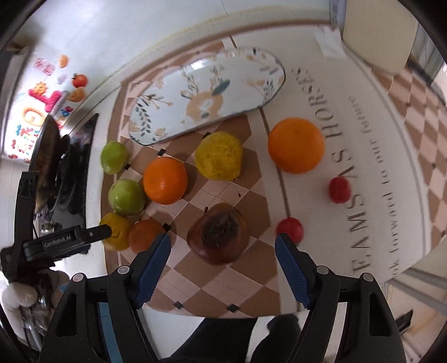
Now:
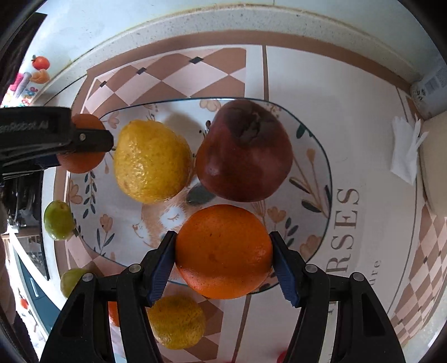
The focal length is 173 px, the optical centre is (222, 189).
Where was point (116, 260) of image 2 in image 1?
[170, 136]
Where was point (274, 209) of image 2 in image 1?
[258, 81]
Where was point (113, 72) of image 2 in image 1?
[144, 75]
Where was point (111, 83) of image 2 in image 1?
[146, 79]
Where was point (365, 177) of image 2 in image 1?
[306, 62]
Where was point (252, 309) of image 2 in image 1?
hidden
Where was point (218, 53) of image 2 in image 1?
[208, 46]
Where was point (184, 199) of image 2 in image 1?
[210, 95]
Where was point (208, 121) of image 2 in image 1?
[213, 65]
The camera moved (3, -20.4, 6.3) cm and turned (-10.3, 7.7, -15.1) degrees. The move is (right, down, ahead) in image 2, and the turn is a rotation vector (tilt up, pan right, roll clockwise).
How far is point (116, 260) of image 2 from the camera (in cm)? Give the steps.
In image 1: (170, 136)
Lens distortion: too large to triangulate
Depth by eye ≈ 13.7 cm
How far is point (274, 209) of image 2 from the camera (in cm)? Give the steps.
In image 1: (258, 81)
Lens distortion: too large to triangulate
Depth by eye ≈ 13.8 cm
